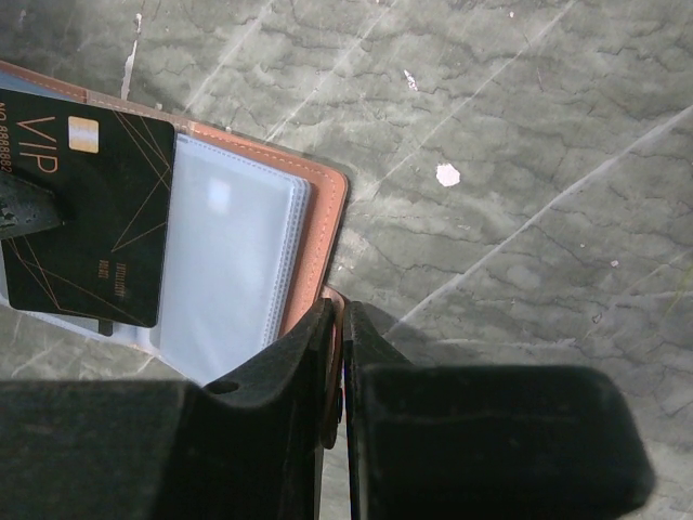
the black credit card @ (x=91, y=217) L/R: left
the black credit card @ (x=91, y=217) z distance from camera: 0.151 m
